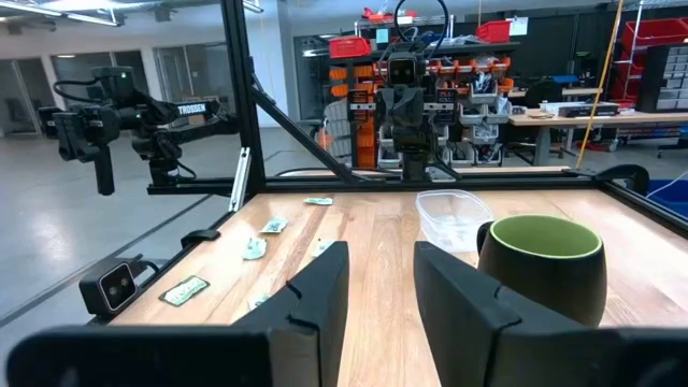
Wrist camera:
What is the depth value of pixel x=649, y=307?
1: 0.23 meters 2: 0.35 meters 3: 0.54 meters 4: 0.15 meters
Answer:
2
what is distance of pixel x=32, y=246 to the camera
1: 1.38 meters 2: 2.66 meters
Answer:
2
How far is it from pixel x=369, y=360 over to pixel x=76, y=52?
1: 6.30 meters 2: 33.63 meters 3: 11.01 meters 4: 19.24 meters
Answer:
1
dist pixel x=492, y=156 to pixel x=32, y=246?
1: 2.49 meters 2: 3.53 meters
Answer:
2
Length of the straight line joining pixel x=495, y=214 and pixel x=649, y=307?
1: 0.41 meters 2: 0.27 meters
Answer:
2
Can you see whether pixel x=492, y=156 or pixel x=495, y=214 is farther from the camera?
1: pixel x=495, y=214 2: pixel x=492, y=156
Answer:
2
